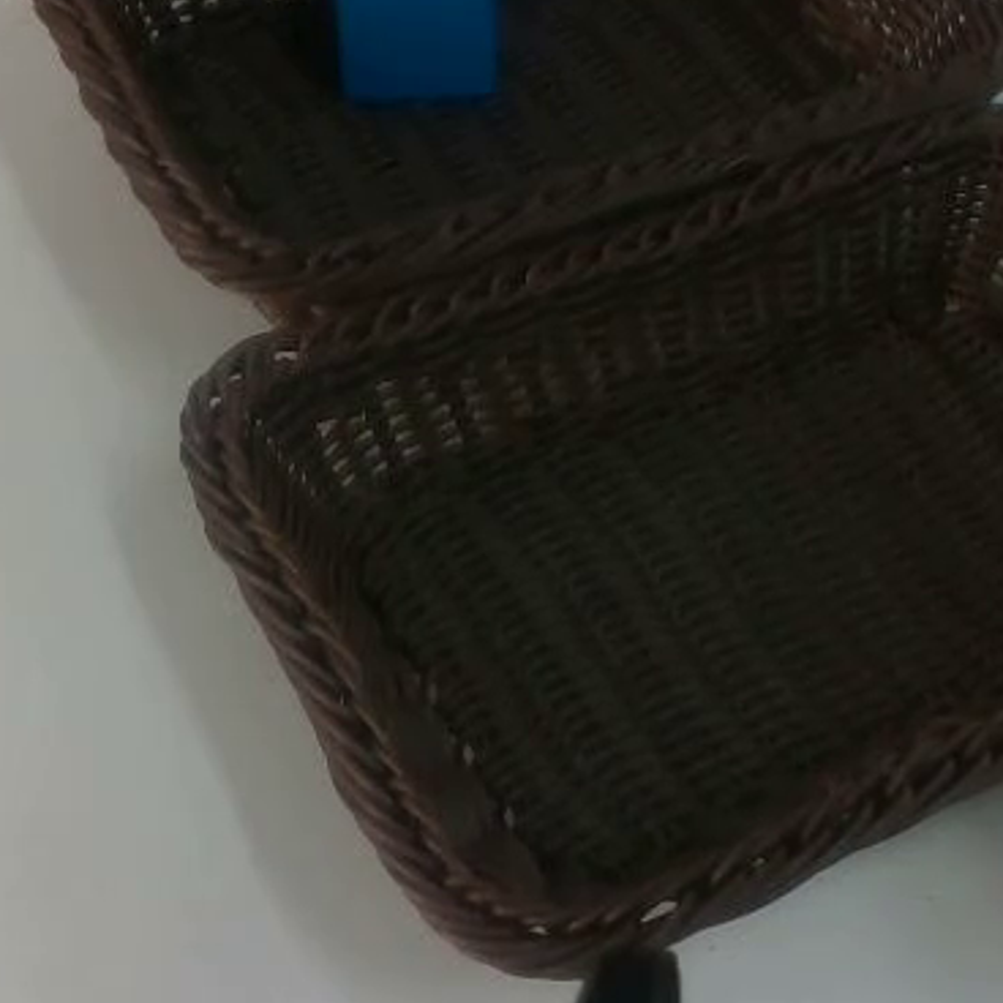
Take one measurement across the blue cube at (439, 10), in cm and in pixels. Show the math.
Physical span ~ 5.0 cm
Opposite edges: (336, 10), (497, 10)
Span in pixels = 497 - 336 = 161 px
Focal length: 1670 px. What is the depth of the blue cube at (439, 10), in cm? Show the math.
Distance from the camera = focal length * physical span / span in pixels = 1670 * 5.0 / 161 = 51.9 cm
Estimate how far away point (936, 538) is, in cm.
49.2
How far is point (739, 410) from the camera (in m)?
0.511
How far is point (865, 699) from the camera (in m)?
0.460
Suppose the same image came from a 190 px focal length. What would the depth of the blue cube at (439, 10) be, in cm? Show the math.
Distance from the camera = focal length * physical span / span in pixels = 190 * 5.0 / 161 = 5.9 cm
